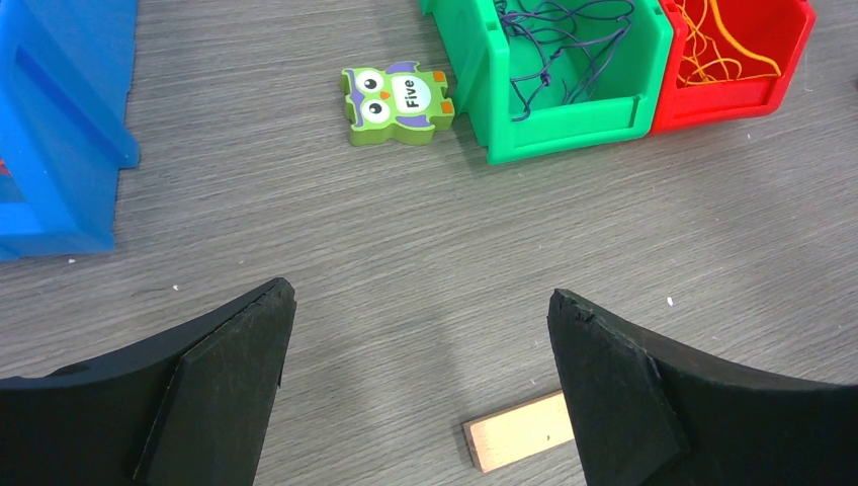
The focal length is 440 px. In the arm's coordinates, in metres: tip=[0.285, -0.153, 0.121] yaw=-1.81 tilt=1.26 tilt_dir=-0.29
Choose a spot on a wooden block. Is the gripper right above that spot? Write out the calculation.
Wooden block: pixel (525, 429)
Spot straight below the gripper: (390, 346)
Gap right in the image ≈ 0.073 m
Gap up in the image ≈ -0.044 m
Image right, in the arm's axes = (cos(yaw), sin(yaw)) = (cos(-1.81), sin(-1.81)) = (-0.237, -0.972)
Image up, in the arm's axes = (-sin(yaw), cos(yaw)) = (0.972, -0.237)
Move = gap right × image right + gap up × image up = 0.073 × (-0.237, -0.972) + (-0.044) × (0.972, -0.237) = (-0.060, -0.061) m
Goal = tip + move = (0.285, -0.153) + (-0.060, -0.061) = (0.225, -0.214) m
Distance to move = √((-0.060)² + (-0.061)²) = 0.086 m
Lined up (within 0.02 m)? 0.086 ≥ 0.02, so no
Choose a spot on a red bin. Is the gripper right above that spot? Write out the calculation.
Red bin: pixel (767, 25)
Spot straight below the gripper: (390, 346)
Gap right in the image ≈ 0.262 m
Gap up in the image ≈ 0.226 m
Image right, in the arm's axes = (cos(yaw), sin(yaw)) = (cos(-1.81), sin(-1.81)) = (-0.237, -0.972)
Image up, in the arm's axes = (-sin(yaw), cos(yaw)) = (0.972, -0.237)
Move = gap right × image right + gap up × image up = 0.262 × (-0.237, -0.972) + 0.226 × (0.972, -0.237) = (0.158, -0.308) m
Goal = tip + move = (0.285, -0.153) + (0.158, -0.308) = (0.443, -0.461) m
Distance to move = √(0.158² + (-0.308)²) = 0.346 m
Lined up (within 0.02 m)? 0.346 ≥ 0.02, so no
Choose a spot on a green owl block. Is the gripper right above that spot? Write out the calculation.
Green owl block: pixel (398, 101)
Spot straight below the gripper: (390, 346)
Gap right in the image ≈ -0.002 m
Gap up in the image ≈ 0.152 m
Image right, in the arm's axes = (cos(yaw), sin(yaw)) = (cos(-1.81), sin(-1.81)) = (-0.237, -0.972)
Image up, in the arm's axes = (-sin(yaw), cos(yaw)) = (0.972, -0.237)
Move = gap right × image right + gap up × image up = -0.002 × (-0.237, -0.972) + 0.152 × (0.972, -0.237) = (0.148, -0.034) m
Goal = tip + move = (0.285, -0.153) + (0.148, -0.034) = (0.433, -0.187) m
Distance to move = √(0.148² + (-0.034)²) = 0.152 m
Lined up (within 0.02 m)? 0.152 ≥ 0.02, so no
